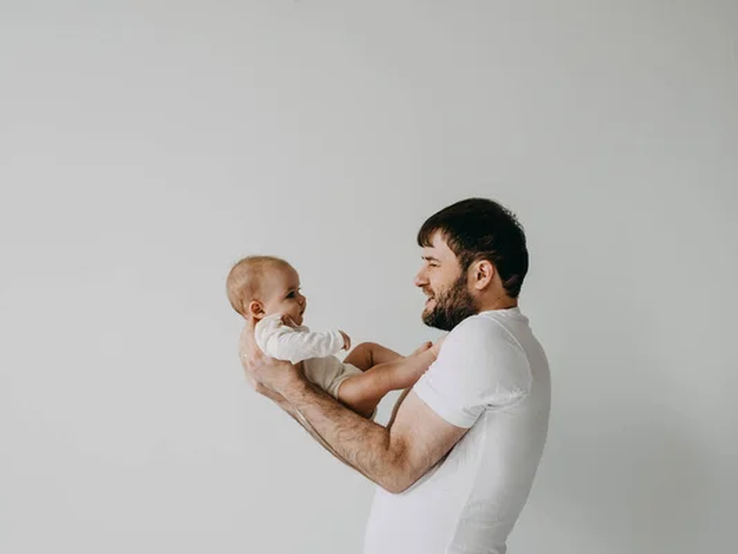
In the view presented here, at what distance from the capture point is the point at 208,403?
2440 mm

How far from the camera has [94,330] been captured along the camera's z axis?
97.1 inches

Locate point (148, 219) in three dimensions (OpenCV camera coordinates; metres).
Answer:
(-0.69, -0.18, 2.49)

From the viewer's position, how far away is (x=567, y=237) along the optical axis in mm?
2422

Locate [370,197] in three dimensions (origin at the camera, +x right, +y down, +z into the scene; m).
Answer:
(0.00, -0.25, 2.46)

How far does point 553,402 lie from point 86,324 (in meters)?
1.46

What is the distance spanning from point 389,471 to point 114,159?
1.47 meters

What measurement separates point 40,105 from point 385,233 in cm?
117

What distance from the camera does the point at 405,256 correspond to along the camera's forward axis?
244 centimetres

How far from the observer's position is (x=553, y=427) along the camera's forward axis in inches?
94.5

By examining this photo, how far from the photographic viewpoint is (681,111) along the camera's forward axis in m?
2.46

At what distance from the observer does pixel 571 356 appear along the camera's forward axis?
7.82ft

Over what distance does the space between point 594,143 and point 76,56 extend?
166 cm

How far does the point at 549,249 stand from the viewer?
2415mm

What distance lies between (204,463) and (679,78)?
1.90 m

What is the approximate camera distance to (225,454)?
2.44m

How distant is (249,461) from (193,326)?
1.49 feet

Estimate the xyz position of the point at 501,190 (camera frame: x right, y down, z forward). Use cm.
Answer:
(41, -27, 245)
